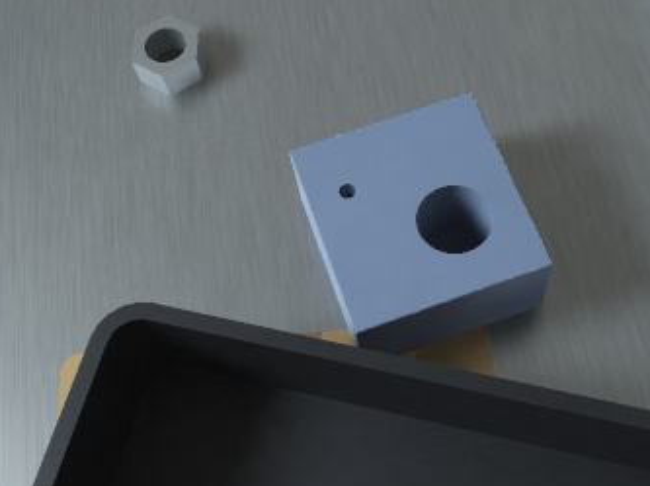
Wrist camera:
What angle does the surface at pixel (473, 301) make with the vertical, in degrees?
1
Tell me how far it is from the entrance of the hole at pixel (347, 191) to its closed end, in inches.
0.4
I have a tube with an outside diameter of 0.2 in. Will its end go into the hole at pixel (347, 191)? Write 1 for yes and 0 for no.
1
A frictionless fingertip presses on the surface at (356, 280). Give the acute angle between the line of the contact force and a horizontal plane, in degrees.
90
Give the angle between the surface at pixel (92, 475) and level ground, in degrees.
90
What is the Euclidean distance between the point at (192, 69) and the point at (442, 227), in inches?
7.0
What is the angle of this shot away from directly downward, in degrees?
26
